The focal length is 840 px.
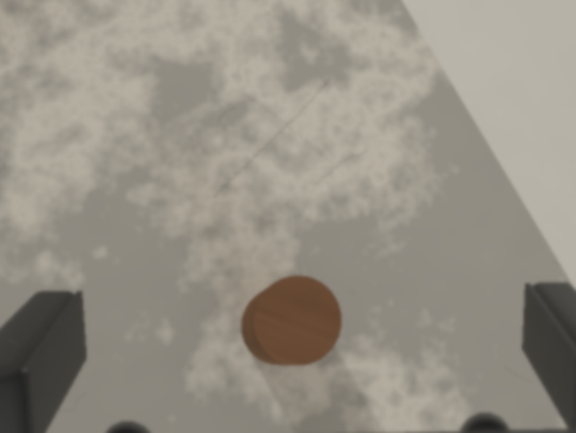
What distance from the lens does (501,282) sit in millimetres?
260

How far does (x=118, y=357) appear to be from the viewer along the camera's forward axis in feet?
0.788

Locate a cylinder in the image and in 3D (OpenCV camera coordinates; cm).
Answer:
(292, 323), at (0.1, 2.6, 21.2)

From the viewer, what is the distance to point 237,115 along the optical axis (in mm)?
256

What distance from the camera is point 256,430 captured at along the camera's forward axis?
0.795ft

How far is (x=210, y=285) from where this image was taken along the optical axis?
24.7 centimetres

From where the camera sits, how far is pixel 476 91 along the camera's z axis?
0.270 meters
